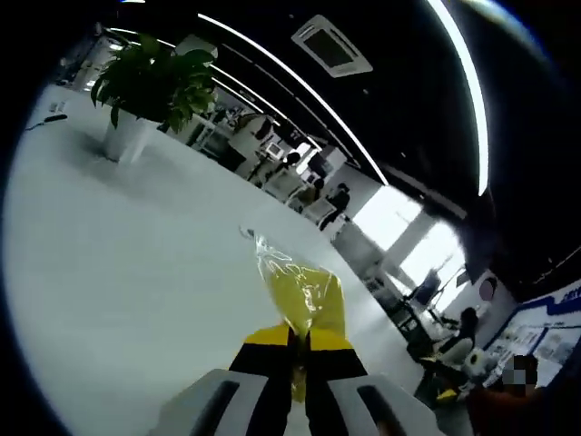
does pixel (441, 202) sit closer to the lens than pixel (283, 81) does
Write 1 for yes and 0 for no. 1
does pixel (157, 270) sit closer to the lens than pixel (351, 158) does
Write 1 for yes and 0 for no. 1
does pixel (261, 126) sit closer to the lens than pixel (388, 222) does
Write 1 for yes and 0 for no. 1
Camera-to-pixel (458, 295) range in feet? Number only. 8.9
